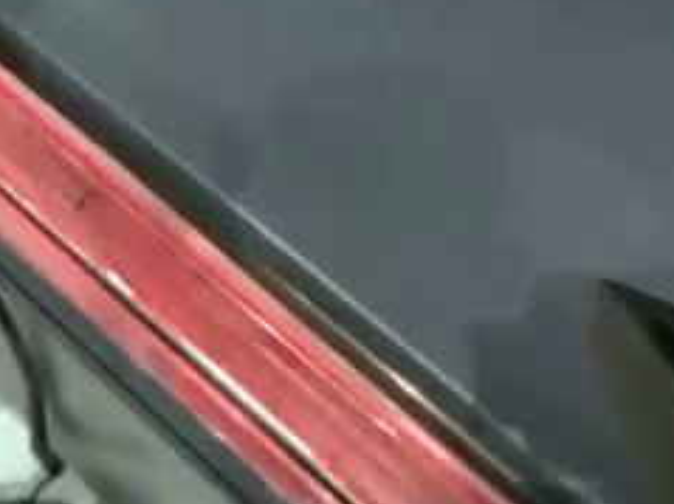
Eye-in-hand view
### Please tell me the depth of the surface at (x=4, y=437) as seen from the camera.
A) 112.8 cm B) 64.7 cm
A

### What's the depth to the surface at (x=74, y=133)?
A) 24.7 cm B) 12.0 cm C) 50.8 cm
A

### So how far away from us is the surface at (x=94, y=254) in this picture?
A) 26.7 cm B) 124.5 cm C) 44.6 cm D) 74.5 cm
A

### Length of the straight line joining the surface at (x=390, y=85) and the surface at (x=145, y=159)?
A) 6.7 cm B) 3.8 cm
A

